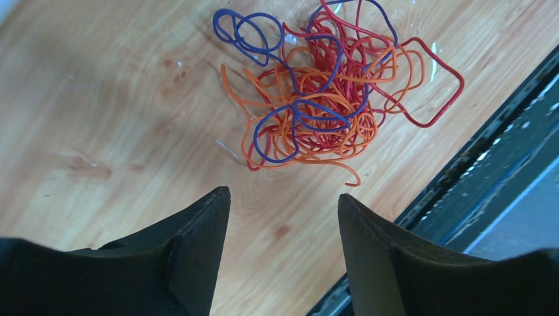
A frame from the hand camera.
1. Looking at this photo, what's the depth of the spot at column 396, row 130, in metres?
Roughly 0.27 m.
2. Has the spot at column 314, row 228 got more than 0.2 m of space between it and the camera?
Yes.
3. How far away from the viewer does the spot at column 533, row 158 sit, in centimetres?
Roughly 36 cm.
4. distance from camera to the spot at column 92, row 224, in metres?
Roughly 0.21 m.
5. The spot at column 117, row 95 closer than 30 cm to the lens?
Yes.
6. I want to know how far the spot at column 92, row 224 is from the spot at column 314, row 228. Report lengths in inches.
Roughly 8 in.
